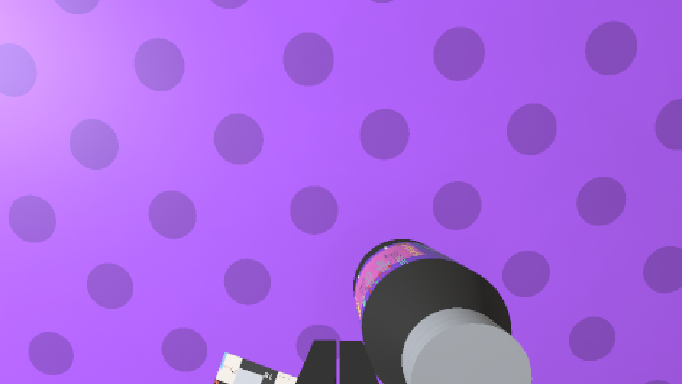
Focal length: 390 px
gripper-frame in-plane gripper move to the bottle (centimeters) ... right 2.5 / up 1.5
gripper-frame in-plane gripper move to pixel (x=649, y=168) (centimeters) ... right 15.0 / up 5.8
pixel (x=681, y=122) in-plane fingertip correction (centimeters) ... right 16.3 / up 8.0
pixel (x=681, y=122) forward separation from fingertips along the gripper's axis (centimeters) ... 8.9
